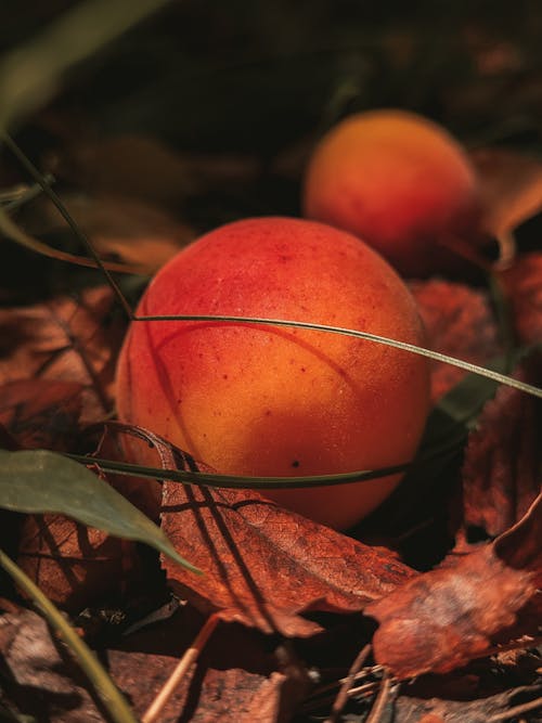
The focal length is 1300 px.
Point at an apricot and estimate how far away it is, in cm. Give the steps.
Pixel: (280, 365)
Endpoints: (150, 285), (416, 443)
Size in the image = √((416 − 150)² + (443 − 285)²) = 309 px
Real size ≈ 4.4 cm
Distance = focal length × real size / size in the image = 1300 × 4.4 / 309 = 18.5 cm
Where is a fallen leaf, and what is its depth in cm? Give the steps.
Pixel: (268, 562)
Endpoints: (164, 529), (389, 590)
Size in the image = √((389 − 164)² + (590 − 529)²) = 233 px
Real size ≈ 3.2 cm
Distance = focal length × real size / size in the image = 1300 × 3.2 / 233 = 17.9 cm
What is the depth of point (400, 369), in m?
0.188
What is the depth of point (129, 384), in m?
0.194
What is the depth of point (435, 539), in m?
0.197
